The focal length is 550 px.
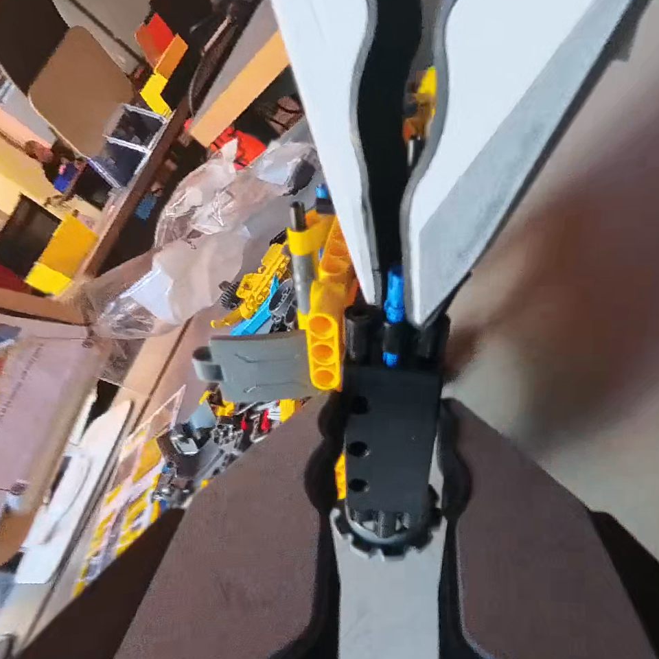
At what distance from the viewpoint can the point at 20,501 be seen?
19.96 inches

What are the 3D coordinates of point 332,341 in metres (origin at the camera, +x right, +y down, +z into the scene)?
(0.001, 0.004, 0.133)

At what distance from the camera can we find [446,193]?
0.322ft

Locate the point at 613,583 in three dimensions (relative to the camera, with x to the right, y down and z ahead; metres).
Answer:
(0.041, 0.036, 0.070)

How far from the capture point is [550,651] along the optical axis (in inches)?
2.38

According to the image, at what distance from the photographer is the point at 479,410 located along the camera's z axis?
0.223 metres

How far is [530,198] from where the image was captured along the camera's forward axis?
0.925 feet

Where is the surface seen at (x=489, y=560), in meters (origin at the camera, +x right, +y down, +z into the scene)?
(0.024, 0.035, 0.076)

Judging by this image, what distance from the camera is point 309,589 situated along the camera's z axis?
74 millimetres

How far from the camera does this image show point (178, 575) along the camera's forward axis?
78 mm

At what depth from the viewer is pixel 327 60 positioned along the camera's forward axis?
0.105 metres

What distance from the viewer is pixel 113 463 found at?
62.5 centimetres

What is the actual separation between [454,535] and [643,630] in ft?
0.100
